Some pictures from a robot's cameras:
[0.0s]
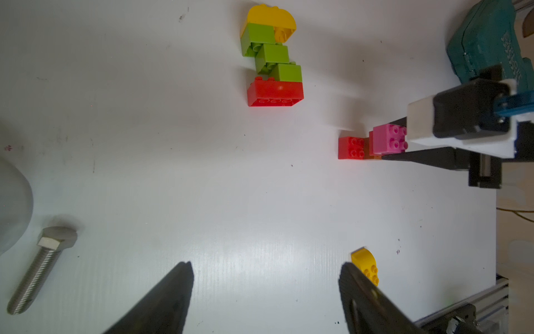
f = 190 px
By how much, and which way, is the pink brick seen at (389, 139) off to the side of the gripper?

6.4 inches right

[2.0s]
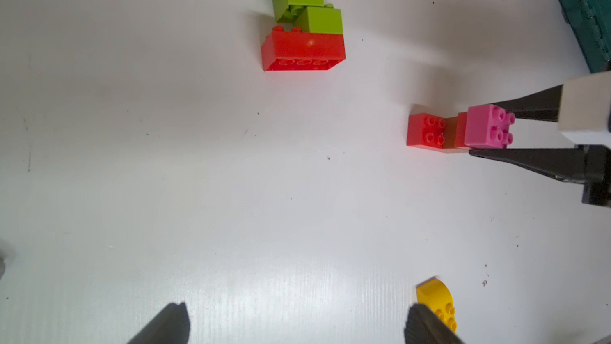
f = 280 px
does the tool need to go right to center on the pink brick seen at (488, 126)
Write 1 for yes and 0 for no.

1

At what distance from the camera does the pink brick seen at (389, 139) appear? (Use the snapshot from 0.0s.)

9.7 inches

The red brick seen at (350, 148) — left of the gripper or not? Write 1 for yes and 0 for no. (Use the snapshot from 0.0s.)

0

